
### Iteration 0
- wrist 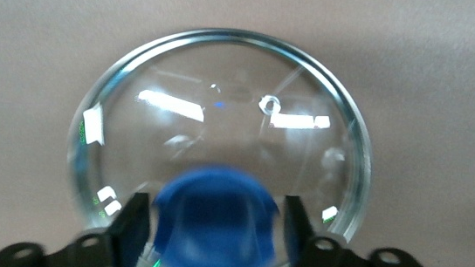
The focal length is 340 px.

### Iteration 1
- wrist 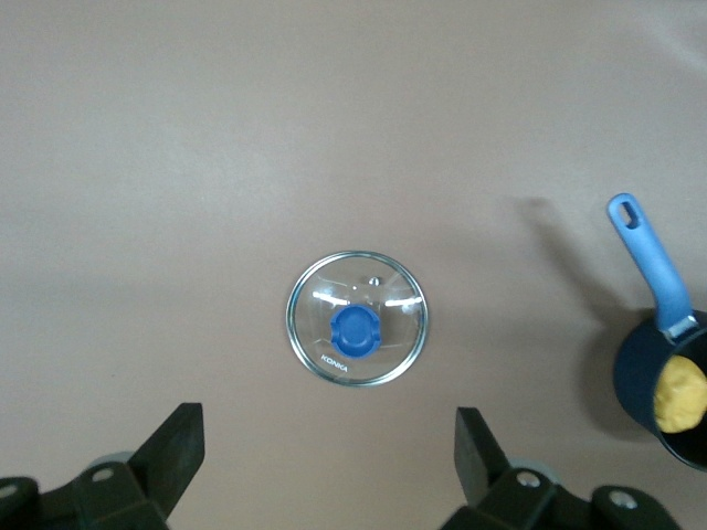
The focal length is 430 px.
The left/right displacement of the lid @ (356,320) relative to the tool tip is 0.4 inches to the right.
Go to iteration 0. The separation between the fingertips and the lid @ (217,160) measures 2.0 inches.
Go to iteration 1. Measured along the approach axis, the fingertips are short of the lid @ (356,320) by 12.2 inches.
